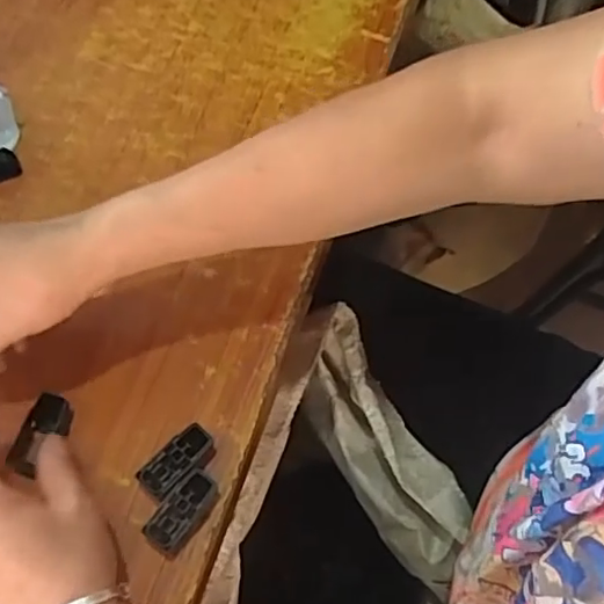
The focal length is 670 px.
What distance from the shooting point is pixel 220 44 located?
59.5 centimetres

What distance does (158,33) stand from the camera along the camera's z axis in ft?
1.999

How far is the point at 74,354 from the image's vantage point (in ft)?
1.589

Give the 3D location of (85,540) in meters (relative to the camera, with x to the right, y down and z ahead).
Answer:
(-0.114, 0.126, 0.342)

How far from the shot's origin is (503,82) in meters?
0.340

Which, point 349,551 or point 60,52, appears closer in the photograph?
point 60,52

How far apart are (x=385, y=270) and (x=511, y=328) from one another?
126 mm

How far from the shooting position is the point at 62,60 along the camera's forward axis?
59.4 cm

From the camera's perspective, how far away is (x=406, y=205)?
392mm

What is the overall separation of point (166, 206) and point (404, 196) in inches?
5.15

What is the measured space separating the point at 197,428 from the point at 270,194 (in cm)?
15.1

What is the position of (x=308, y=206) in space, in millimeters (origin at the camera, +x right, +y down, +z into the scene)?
(4, -50, 378)

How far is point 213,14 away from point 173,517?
43.7 cm

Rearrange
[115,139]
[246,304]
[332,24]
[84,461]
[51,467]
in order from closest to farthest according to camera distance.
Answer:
1. [51,467]
2. [84,461]
3. [246,304]
4. [115,139]
5. [332,24]

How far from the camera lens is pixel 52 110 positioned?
563 millimetres

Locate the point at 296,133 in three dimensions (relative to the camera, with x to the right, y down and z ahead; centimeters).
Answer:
(-0.3, -8.7, 37.0)

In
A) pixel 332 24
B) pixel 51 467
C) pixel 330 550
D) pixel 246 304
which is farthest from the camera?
pixel 330 550

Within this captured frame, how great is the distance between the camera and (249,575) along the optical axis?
31.78 inches

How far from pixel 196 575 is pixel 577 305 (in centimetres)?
68.9

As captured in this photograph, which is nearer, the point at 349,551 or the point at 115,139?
the point at 115,139

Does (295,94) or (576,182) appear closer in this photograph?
(576,182)

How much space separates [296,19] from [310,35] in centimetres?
2.3

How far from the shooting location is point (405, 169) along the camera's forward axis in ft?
1.212
